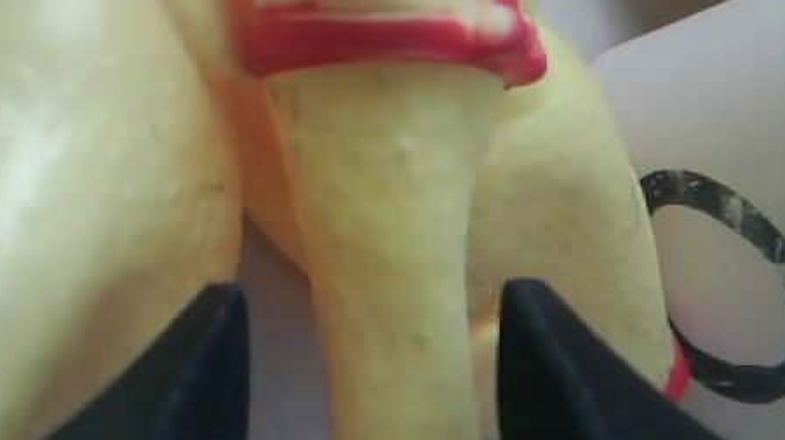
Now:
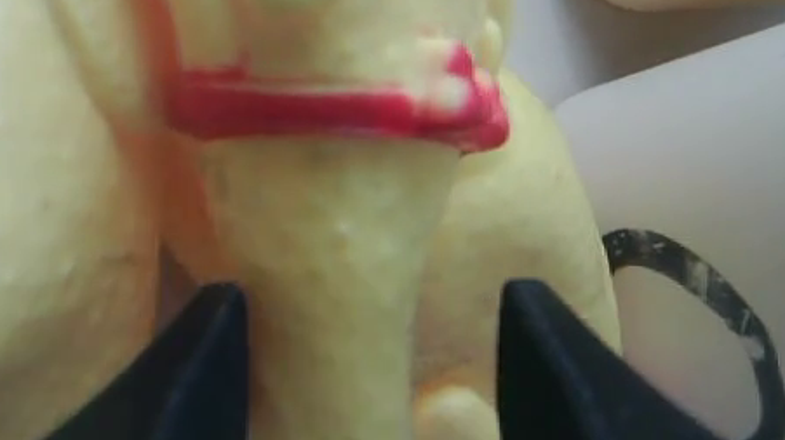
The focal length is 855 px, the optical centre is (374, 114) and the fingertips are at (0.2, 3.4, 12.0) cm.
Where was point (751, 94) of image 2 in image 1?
[776, 35]
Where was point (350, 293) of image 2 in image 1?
[414, 202]
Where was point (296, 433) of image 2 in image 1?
[369, 334]
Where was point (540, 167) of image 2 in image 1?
[575, 108]
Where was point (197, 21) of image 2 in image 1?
out of view
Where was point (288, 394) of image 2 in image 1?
[361, 300]
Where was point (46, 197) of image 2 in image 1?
[154, 126]
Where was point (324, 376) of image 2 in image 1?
[391, 282]
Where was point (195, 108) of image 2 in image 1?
[273, 42]
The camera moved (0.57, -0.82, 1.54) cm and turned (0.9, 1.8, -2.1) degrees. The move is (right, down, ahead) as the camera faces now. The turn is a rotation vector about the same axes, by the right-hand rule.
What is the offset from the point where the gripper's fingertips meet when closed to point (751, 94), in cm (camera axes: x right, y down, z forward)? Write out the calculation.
Same point in image 1: (776, 35)
Lens distortion: small
Corrected for the turn = (776, 35) rotated by (-0.9, -1.8, 2.1) degrees = (746, 64)
Shift in y = 64 - 94 = -30 px
Pixels from centre = 64 - 114 = -50 px
Depth = (focal length * move down - pixels from centre * move ahead) / shift = (855 * (-0.82) - (-50) * 1.54) / (-30) = (-701.1 - (-77)) / (-30) = -624.1 / (-30) = 20.8 cm
Right of the camera = (x - centre x) * depth / focal length = (751 - 374) * 20.8 / 855 = 9.2 cm
Down from the camera = (y - centre y) * depth / focal length = (94 - 114) * 20.8 / 855 = -0.5 cm
From the fingertips = (right, down, depth) - fingertips = (9.2, -0.5, 20.8) - (0.2, 3.4, 12.0) = (9.0, -3.9, 8.8) cm
Between the fingers? no
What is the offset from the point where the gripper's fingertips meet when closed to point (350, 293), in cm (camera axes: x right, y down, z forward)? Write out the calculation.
Same point in image 1: (414, 202)
Lens distortion: small
Corrected for the turn = (414, 202) rotated by (-0.9, -1.8, 2.1) degrees = (384, 216)
Shift in y = 216 - 293 = -77 px
Pixels from centre = 216 - 114 = 102 px
Depth = (focal length * move down - pixels from centre * move ahead) / shift = (855 * (-0.82) - 102 * 1.54) / (-77) = (-701.1 - 157.08) / (-77) = -858.18 / (-77) = 11.1 cm
Right of the camera = (x - centre x) * depth / focal length = (350 - 374) * 11.1 / 855 = -0.3 cm
Down from the camera = (y - centre y) * depth / focal length = (293 - 114) * 11.1 / 855 = 2.3 cm
From the fingertips = (right, down, depth) - fingertips = (-0.3, 2.3, 11.1) - (0.2, 3.4, 12.0) = (-0.5, -1.1, -0.9) cm
Between the fingers? maybe
